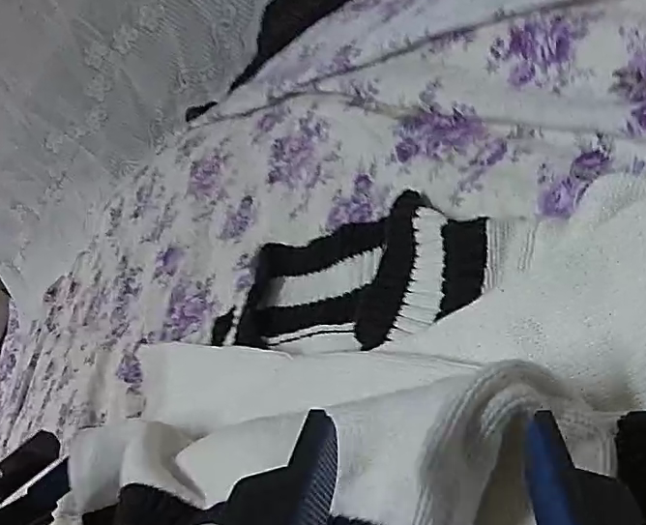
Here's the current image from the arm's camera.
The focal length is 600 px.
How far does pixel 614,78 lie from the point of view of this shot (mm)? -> about 226 millimetres
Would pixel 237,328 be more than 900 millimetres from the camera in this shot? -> no
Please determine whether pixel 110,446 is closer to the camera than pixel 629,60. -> no
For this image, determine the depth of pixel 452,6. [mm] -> about 331 millimetres
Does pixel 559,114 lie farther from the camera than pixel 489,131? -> no
